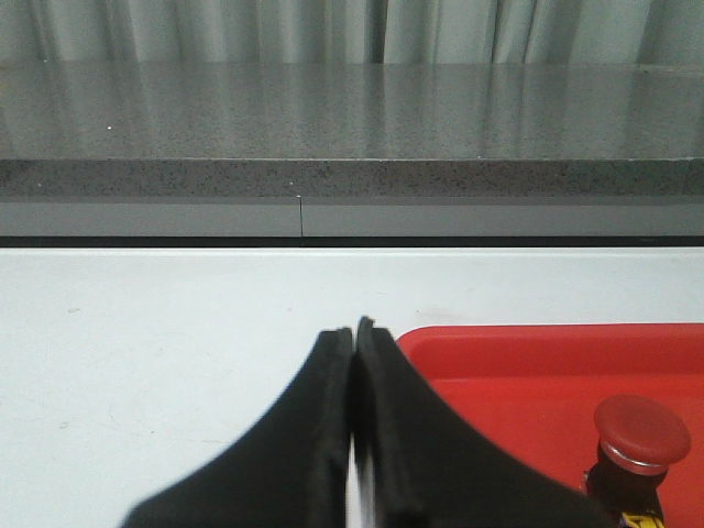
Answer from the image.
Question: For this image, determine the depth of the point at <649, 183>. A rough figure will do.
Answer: 52 cm

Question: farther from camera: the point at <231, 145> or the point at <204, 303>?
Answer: the point at <231, 145>

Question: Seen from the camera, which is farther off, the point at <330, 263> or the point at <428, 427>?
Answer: the point at <330, 263>

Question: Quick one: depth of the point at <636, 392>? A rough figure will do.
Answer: 37 cm

